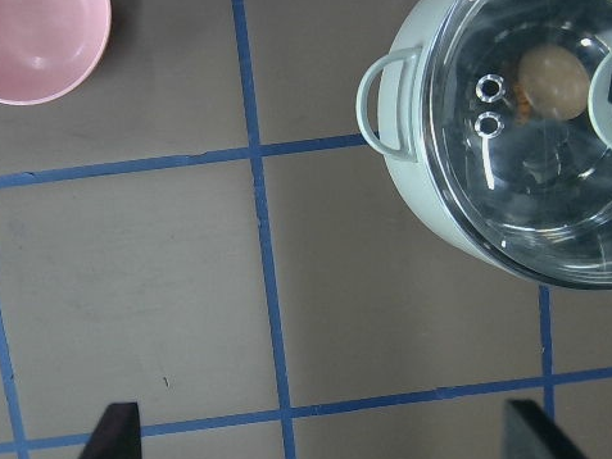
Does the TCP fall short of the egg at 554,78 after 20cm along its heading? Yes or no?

Yes.

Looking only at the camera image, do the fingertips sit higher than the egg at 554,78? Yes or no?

No.

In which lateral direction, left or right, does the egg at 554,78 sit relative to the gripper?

Right.

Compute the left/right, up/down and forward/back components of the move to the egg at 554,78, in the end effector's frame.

Right by 18.8cm, up by 11.7cm, forward by 27.2cm.

